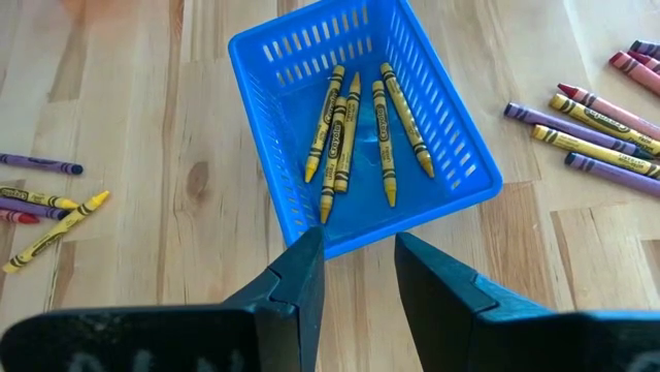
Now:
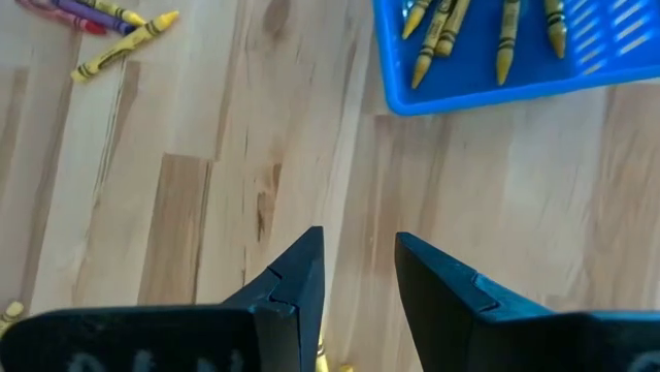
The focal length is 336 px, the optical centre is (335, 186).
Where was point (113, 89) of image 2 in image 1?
[49, 272]
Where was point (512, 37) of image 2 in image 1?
[391, 168]
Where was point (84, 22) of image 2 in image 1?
[17, 215]
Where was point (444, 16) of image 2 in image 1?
[335, 160]
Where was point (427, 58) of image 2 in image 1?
[329, 196]
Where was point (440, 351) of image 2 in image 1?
on the gripper
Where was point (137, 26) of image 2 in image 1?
[70, 210]
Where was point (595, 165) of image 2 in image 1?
[485, 257]
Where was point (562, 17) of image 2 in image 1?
[424, 146]
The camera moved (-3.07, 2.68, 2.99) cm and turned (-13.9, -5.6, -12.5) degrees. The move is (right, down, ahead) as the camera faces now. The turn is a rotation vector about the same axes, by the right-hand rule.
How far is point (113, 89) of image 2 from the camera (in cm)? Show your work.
In image 1: (49, 272)
Lens distortion: small
Corrected for the turn = (49, 272) rotated by (13.9, 5.6, 12.5) degrees = (102, 131)
Disparity in y = 131 - 89 = 42 px
Pixels from centre = 131 - 186 = -55 px
Depth = (focal length * move down - pixels from centre * move ahead) / disparity = (336 * 2.68 - (-55) * 2.99) / 42 = (900.48 - (-164.45)) / 42 = 1064.93 / 42 = 25.4 cm
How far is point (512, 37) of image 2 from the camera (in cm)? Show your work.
In image 1: (391, 168)
Lens distortion: small
Corrected for the turn = (391, 168) rotated by (13.9, 5.6, 12.5) degrees = (440, 100)
Disparity in x = 440 - 512 = -72 px
Pixels from centre = 440 - 335 = 105 px
Depth = (focal length * move right - pixels from centre * move ahead) / disparity = (336 * (-3.07) - 105 * 2.99) / (-72) = (-1031.52 - 313.95) / (-72) = -1345.47 / (-72) = 18.7 cm
